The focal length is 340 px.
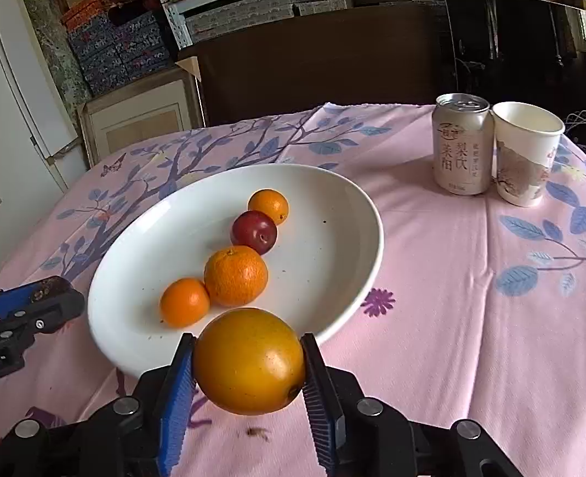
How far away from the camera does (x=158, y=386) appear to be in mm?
84

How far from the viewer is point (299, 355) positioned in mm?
106

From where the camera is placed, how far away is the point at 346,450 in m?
0.068

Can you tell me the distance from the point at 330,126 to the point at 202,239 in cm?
27.2

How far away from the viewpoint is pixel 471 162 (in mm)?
285

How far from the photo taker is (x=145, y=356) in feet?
0.714

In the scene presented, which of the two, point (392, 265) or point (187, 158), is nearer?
point (392, 265)

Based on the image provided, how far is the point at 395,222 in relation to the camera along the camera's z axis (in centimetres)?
30.2

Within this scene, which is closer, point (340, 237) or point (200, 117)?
point (340, 237)

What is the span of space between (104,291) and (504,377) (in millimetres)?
322

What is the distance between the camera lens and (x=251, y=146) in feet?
1.583

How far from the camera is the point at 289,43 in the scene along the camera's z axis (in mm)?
979

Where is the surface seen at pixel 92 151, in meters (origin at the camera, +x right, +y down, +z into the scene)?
(-0.893, -0.411, 1.307)

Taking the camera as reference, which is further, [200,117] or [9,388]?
[200,117]

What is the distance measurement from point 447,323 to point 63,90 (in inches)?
66.81

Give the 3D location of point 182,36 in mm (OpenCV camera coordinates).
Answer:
(-385, -764, 1053)

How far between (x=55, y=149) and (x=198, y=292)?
146.5 cm

